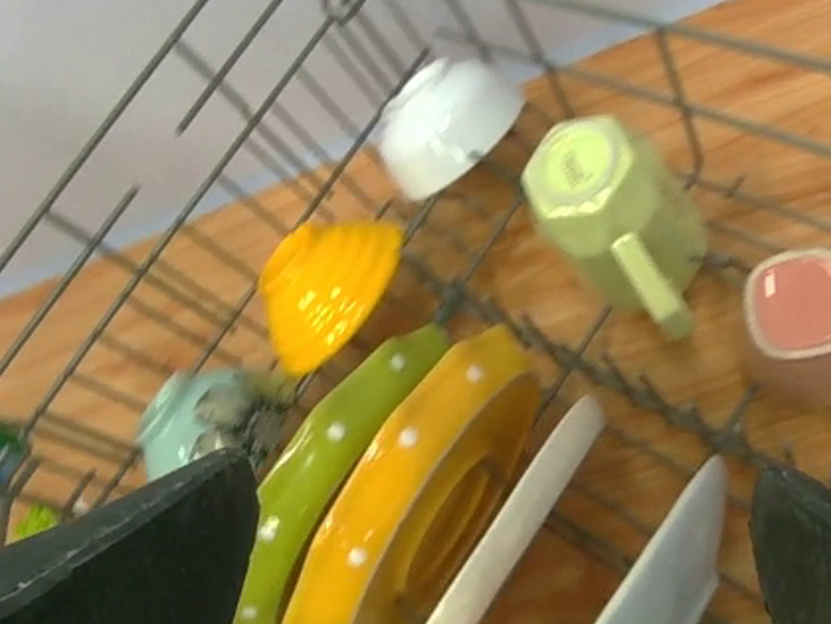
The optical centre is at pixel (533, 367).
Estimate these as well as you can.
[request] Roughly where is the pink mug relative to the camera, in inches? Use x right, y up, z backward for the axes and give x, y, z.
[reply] (5.1, 0.9, -14.6)
